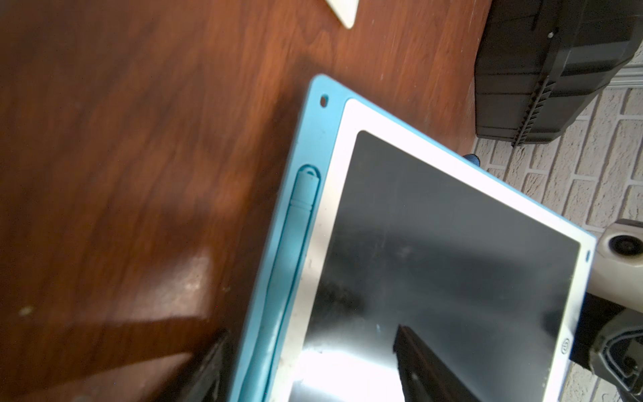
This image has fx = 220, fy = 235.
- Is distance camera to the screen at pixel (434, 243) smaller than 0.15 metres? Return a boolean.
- true
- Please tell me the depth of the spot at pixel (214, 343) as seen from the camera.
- approximately 0.082 metres
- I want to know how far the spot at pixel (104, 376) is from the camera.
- approximately 0.062 metres
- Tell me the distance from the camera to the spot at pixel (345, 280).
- approximately 0.092 metres
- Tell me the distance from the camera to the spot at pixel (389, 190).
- approximately 0.101 metres
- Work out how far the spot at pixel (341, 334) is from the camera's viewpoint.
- approximately 0.093 metres
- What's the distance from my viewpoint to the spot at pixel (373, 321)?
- approximately 0.100 metres
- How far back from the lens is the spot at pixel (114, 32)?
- approximately 0.049 metres
